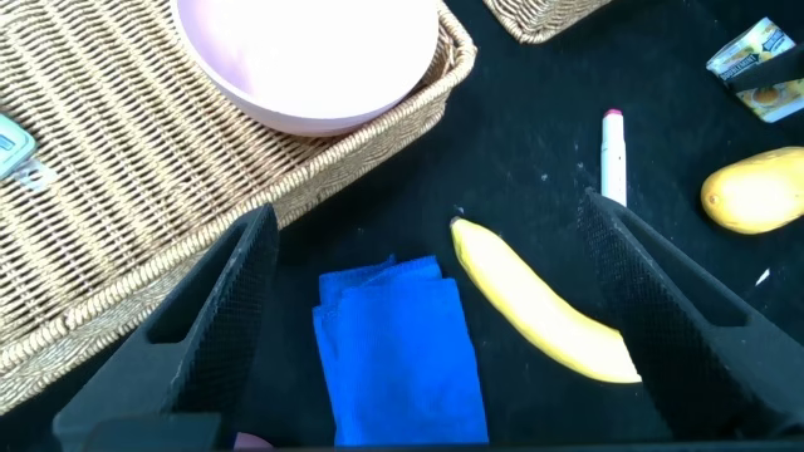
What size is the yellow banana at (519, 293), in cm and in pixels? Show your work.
Actual span ~ 15.1 cm
Edge pixels: (453, 241), (631, 382)
Span in the image = sqrt((631 - 453)**2 + (382 - 241)**2) = 227 px
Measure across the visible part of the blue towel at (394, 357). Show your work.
Actual span ~ 8.9 cm
Edge pixels: (325, 371), (469, 344)
Span in the image = sqrt((469 - 325)**2 + (371 - 344)**2) = 147 px
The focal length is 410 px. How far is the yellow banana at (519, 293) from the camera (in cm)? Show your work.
Depth = focal length * actual span / span in the image = 410 * 15.1 / 227 = 27.3 cm
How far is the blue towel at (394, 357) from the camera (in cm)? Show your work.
Depth = focal length * actual span / span in the image = 410 * 8.9 / 147 = 24.8 cm
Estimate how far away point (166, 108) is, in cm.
27.4
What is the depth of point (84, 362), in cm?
23.6
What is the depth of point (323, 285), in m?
0.25
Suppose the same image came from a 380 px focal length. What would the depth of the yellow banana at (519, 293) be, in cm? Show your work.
Depth = focal length * actual span / span in the image = 380 * 15.1 / 227 = 25.3 cm
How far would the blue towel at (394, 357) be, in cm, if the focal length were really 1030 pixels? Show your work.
Depth = focal length * actual span / span in the image = 1030 * 8.9 / 147 = 62.4 cm
